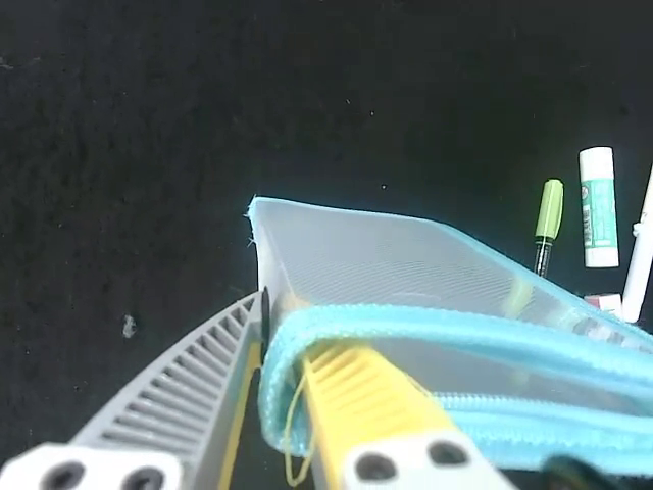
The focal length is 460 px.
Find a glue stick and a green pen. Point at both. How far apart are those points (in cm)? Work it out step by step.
Glue stick: pixel (597, 167), depth ~ 31.6 cm
Green pen: pixel (549, 218), depth ~ 31.3 cm
Difference across the image ~ 4.9 cm
Depth difference = 31.6 - 31.3 = 0.3 cm
Straight-line distance = sqrt(difference across the image**2 + depth difference**2) = sqrt(4.9**2 + 0.3**2) = 4.9 cm
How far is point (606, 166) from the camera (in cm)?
31.5
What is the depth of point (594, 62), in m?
0.343
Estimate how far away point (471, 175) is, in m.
0.323
